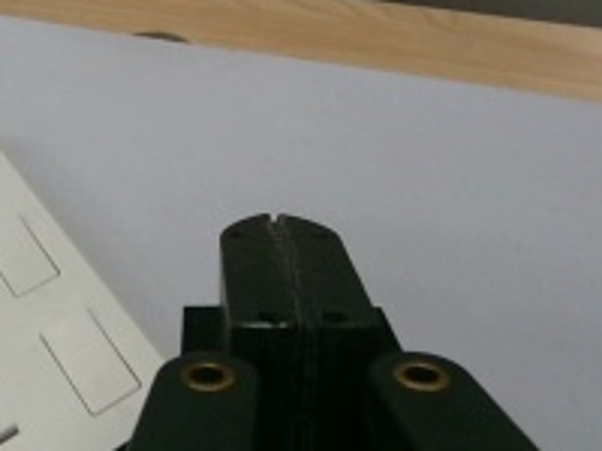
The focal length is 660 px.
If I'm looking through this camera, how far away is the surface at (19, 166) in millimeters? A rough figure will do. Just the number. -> 242
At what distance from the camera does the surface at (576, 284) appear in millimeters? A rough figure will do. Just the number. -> 215
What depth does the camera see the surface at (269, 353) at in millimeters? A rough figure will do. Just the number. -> 78
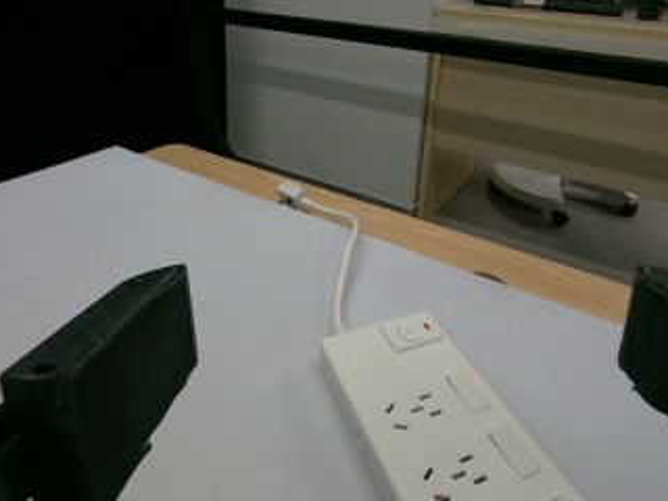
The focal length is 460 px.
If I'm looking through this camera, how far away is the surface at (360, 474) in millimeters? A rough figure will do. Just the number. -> 256
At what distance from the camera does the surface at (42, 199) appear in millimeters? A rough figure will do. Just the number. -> 541
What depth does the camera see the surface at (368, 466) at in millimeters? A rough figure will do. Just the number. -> 255
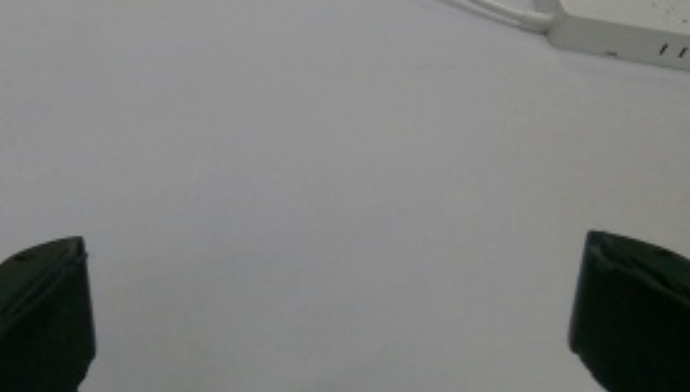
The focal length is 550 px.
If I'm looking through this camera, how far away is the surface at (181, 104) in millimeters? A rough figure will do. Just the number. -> 278
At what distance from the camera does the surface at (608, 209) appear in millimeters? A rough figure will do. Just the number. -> 273
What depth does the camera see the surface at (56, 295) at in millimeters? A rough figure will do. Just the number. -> 74
